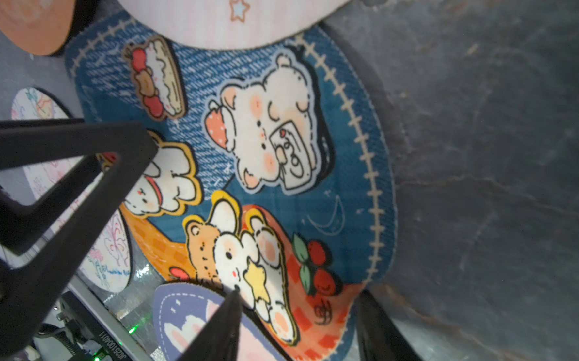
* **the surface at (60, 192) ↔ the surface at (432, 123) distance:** 17.0 centimetres
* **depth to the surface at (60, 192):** 11.6 centimetres
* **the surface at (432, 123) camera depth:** 6.3 centimetres
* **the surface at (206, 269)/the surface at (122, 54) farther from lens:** The surface at (206, 269)
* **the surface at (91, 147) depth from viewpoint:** 8.6 centimetres
